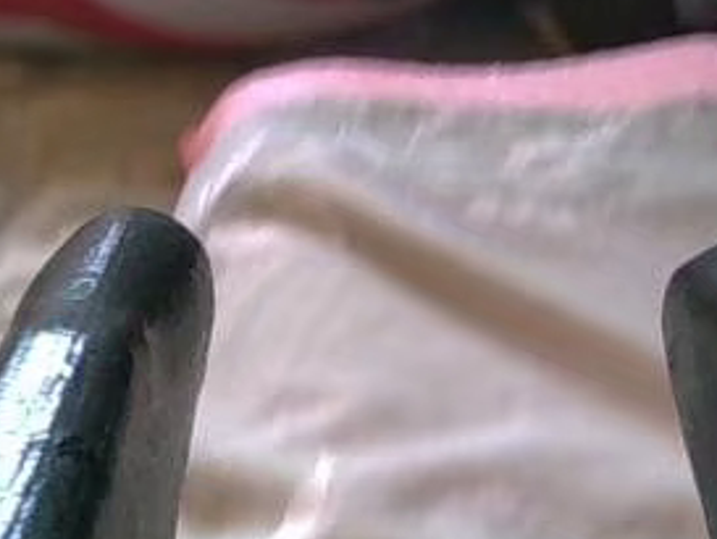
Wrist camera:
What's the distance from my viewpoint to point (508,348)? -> 385 millimeters.
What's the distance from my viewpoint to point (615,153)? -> 490 millimeters.
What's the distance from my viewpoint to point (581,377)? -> 372 millimeters.
